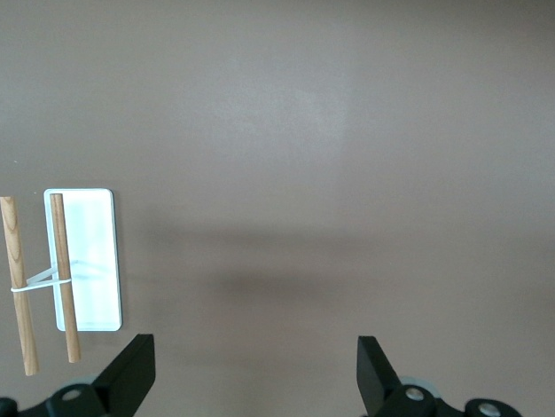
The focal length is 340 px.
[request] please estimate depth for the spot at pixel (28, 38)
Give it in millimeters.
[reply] 514 mm.
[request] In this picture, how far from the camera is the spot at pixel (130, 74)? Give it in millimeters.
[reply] 521 mm or so.
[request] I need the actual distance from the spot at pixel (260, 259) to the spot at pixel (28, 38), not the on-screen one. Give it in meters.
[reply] About 0.482 m, straight-line.
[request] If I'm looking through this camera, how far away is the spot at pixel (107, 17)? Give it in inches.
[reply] Roughly 20.0 in.
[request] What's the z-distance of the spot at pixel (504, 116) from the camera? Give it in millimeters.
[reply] Close to 528 mm.
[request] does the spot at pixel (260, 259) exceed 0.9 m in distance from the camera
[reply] No
